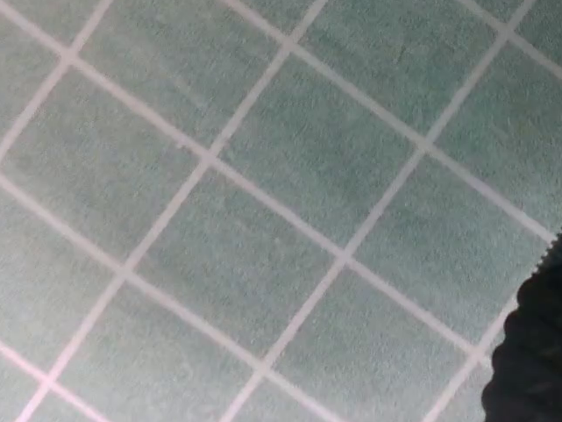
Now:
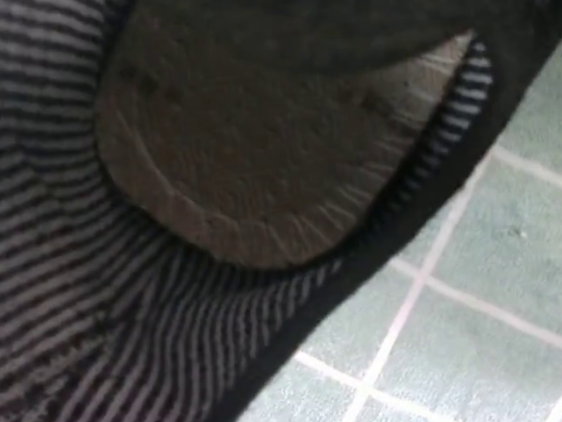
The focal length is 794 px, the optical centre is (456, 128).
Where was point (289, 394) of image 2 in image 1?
out of view
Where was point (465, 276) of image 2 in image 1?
out of view
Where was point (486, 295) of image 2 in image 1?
out of view
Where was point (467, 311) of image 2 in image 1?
out of view
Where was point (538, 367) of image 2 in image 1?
out of view
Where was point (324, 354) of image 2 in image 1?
out of view
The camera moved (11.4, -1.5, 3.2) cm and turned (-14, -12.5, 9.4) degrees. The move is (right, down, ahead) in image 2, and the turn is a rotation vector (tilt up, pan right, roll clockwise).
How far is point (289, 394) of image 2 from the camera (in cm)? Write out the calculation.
Same point in image 1: out of view, so can't triangulate
Depth by eye ≈ 22.7 cm
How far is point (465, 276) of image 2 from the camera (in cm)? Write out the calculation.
Same point in image 1: out of view, so can't triangulate
Depth by eye ≈ 20.7 cm
